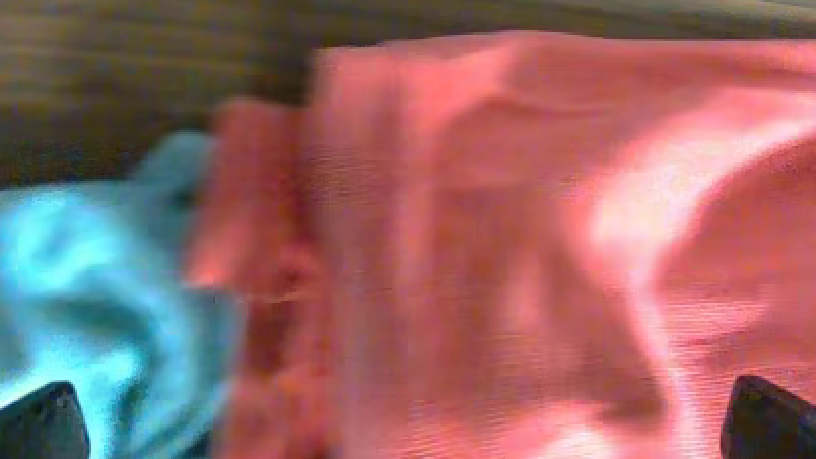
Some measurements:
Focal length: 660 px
- left or right for the red garment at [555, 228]
a. right
b. left
- a. right
- How far forward must the end effector still travel before its fingertips draw level with the red garment?
a. 7.0 centimeters
b. 4.2 centimeters
- b. 4.2 centimeters
